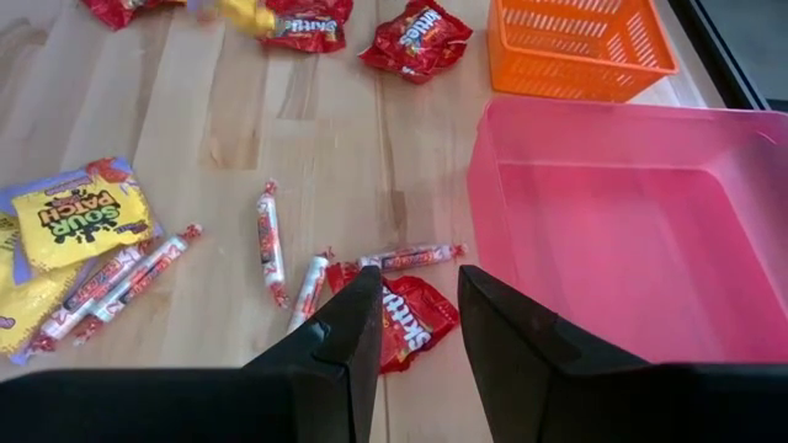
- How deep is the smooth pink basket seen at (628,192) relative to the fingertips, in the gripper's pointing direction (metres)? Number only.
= 0.227
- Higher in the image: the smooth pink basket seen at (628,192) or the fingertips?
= the smooth pink basket seen at (628,192)
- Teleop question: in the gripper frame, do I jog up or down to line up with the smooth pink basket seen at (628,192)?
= down
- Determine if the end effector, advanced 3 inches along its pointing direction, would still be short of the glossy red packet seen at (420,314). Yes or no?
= yes
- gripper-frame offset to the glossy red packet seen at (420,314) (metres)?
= right by 0.007; down by 0.087; forward by 0.116
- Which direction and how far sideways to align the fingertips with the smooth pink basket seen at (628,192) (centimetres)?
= right by 18.8
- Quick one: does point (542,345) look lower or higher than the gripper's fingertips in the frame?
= lower
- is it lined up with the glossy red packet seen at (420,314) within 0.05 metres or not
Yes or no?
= no
